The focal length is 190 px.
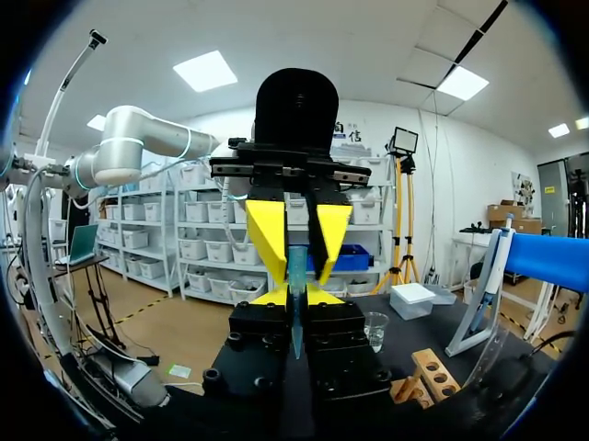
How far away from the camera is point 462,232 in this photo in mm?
1690

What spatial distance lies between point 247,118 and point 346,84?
1428 mm

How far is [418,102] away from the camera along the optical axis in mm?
2033

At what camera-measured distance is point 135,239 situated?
211.4cm

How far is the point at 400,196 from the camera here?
158.5 cm

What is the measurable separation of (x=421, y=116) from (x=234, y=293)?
3350mm

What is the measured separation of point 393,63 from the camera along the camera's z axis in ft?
4.637

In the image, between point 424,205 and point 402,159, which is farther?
point 424,205

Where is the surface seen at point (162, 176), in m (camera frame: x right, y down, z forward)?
(-1.774, -0.492, 2.051)

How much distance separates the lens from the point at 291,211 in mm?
1759

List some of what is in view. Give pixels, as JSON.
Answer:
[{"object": "bluish test tube", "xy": [296, 277]}]

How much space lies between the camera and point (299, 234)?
235.7 centimetres

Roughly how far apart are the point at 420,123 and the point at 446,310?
274.8 centimetres

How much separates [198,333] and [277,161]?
181.3 centimetres

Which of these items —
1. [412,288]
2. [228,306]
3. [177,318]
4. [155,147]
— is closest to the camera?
[155,147]

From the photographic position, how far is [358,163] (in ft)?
5.802

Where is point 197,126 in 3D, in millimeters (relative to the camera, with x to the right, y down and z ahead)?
(-1584, -1386, 2524)

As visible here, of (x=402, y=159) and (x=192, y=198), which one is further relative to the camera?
(x=192, y=198)
